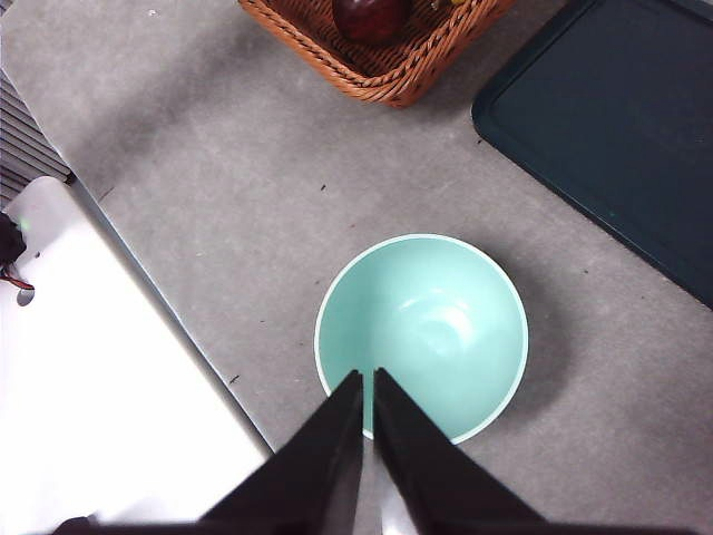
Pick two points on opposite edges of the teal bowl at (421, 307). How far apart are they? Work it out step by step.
Physical span ≈ 12.5 cm
Edge pixels: (315, 330), (526, 344)
Apparent span = √((526 - 315)² + (344 - 330)²) = 211 px
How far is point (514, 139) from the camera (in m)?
0.352
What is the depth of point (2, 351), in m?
0.432
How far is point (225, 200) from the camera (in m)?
0.415
